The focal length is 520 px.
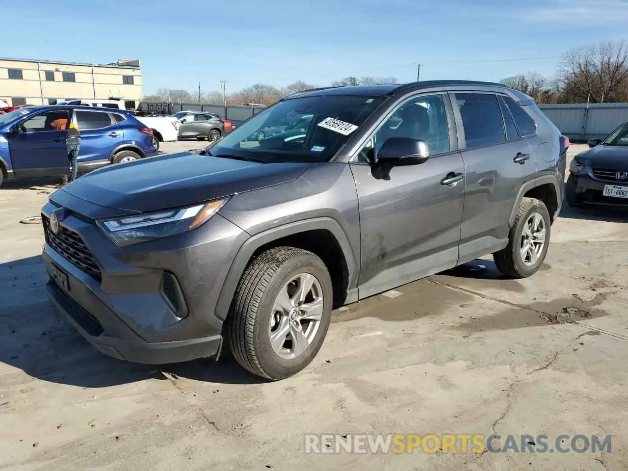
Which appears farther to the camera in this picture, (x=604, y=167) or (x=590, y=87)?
(x=590, y=87)

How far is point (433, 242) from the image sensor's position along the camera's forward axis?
404 centimetres

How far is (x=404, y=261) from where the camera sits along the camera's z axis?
385 cm

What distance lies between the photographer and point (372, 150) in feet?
11.9

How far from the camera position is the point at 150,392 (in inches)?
124

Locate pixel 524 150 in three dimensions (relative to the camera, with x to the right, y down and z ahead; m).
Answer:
(1.95, -0.79, 4.83)

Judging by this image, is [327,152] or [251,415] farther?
[327,152]

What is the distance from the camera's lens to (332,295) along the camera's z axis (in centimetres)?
341

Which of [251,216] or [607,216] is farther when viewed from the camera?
[607,216]

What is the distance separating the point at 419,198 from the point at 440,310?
117cm

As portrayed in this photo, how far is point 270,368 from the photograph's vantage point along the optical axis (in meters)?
3.09

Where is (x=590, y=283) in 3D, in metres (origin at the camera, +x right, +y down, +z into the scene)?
(2.78, 0.49, 5.23)

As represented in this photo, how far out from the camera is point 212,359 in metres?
3.54

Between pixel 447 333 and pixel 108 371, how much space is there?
246cm

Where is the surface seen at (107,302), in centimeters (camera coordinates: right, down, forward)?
(-110, 36, 277)

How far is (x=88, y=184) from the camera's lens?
3352 millimetres

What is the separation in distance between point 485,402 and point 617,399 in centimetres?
81

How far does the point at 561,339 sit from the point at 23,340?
3965mm

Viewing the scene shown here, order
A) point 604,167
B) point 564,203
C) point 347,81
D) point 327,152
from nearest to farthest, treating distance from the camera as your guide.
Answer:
1. point 327,152
2. point 604,167
3. point 564,203
4. point 347,81

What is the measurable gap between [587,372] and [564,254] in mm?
3147

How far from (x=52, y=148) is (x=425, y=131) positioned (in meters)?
8.67

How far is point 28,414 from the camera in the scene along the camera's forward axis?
291cm

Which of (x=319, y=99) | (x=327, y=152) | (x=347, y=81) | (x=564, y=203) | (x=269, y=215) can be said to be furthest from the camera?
(x=347, y=81)
